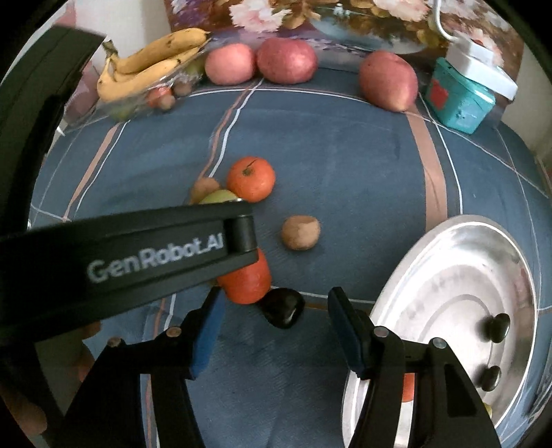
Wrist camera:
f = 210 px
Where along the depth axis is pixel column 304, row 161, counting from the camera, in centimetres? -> About 16.9 cm.
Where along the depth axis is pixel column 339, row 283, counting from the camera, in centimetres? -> About 13.7 cm.
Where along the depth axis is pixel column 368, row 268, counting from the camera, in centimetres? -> About 13.8 cm.
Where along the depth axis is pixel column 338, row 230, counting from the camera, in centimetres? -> About 14.8 cm.
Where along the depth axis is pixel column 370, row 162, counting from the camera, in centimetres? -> About 16.2 cm.
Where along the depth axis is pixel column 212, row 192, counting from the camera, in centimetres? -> About 14.1 cm.
